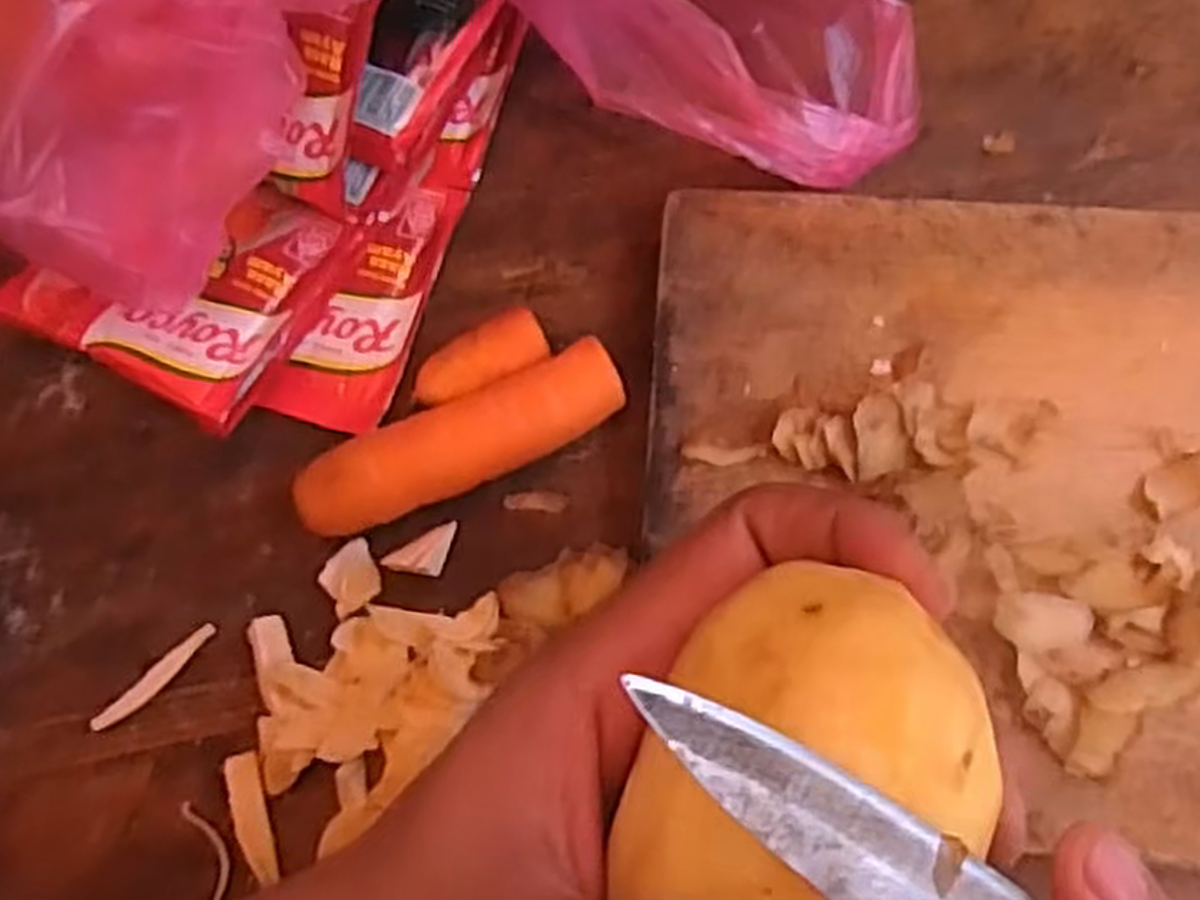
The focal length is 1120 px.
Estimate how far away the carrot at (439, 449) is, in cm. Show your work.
Opposite edges: (297, 514), (619, 373)
True span ≈ 9.0 cm
Span in pixels = √((619 − 297)² + (514 − 373)²) = 352 px
Depth = focal length × true span ÷ span in pixels = 1120 × 9.0 ÷ 352 = 28.6 cm
